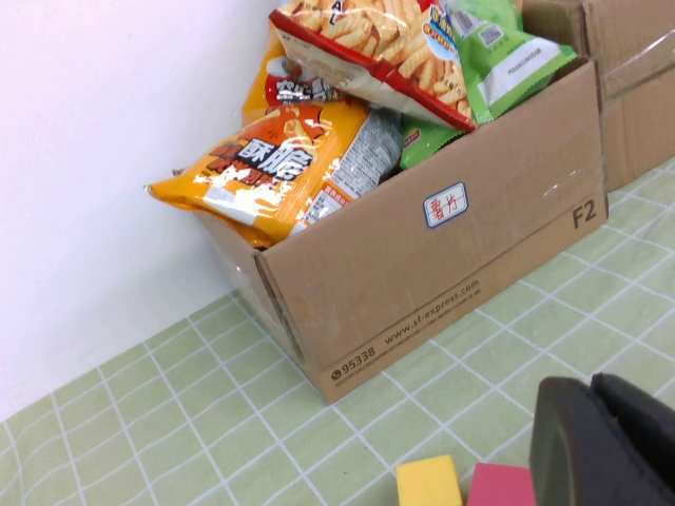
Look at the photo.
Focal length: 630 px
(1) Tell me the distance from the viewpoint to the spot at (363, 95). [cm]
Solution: roughly 44.6 centimeters
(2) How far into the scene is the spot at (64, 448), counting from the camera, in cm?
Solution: roughly 56.9 centimeters
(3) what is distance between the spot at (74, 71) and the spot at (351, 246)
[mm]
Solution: roughly 279 millimeters
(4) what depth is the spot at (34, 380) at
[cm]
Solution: roughly 62.8 centimeters
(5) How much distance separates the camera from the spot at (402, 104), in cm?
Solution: roughly 44.6 centimeters
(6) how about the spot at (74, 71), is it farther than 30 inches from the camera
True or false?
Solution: false
